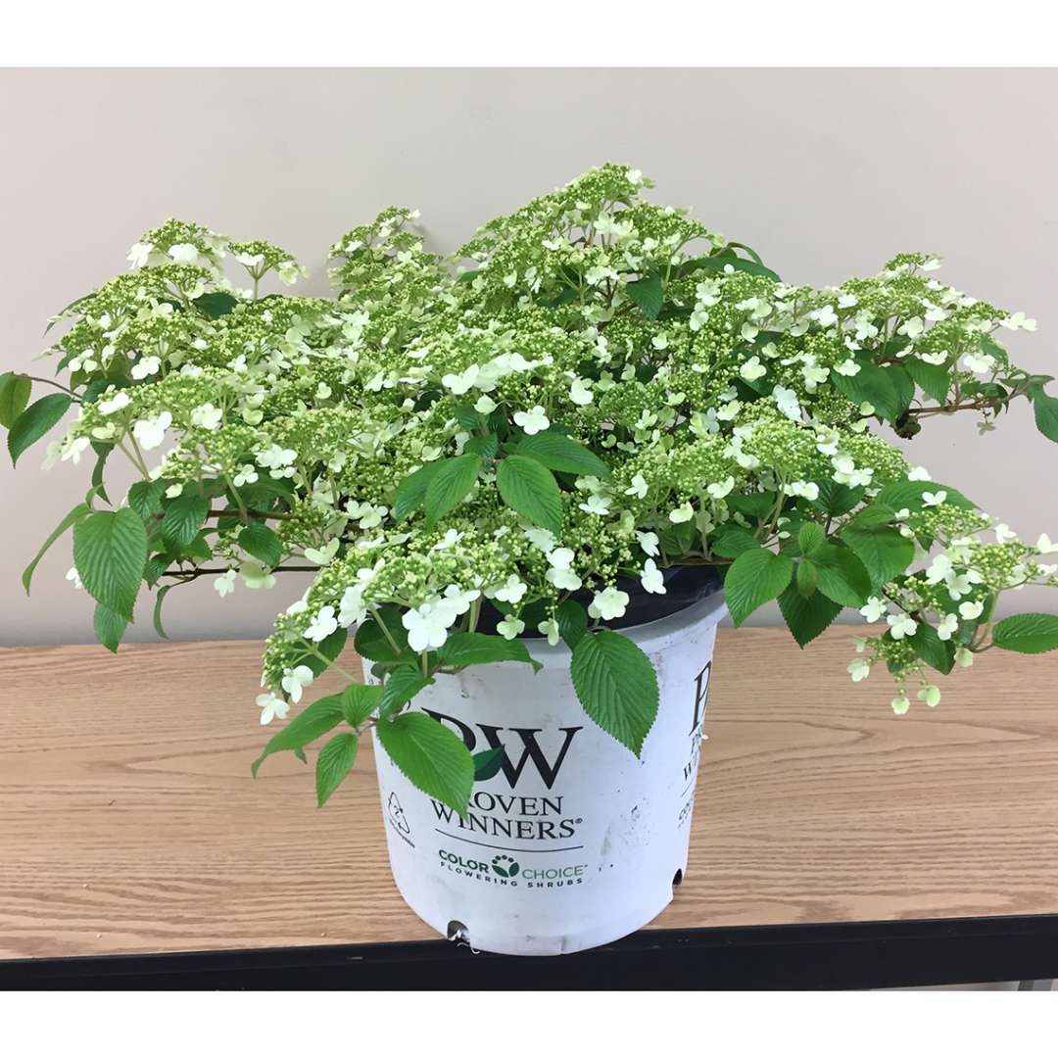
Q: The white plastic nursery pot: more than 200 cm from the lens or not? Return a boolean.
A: false
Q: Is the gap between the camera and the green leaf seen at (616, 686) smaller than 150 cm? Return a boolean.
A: true
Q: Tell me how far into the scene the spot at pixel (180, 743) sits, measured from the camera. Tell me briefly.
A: Depth: 137.1 cm.
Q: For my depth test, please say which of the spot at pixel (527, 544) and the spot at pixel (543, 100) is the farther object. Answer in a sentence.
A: That would be the spot at pixel (543, 100).
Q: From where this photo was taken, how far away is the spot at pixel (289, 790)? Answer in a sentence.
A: Its depth is about 129.6 cm.
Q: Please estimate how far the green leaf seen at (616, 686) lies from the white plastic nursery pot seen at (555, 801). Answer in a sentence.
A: My estimate is 20.6 cm.
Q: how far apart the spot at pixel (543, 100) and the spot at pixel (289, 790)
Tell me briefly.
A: Somewhere around 75.6 cm.
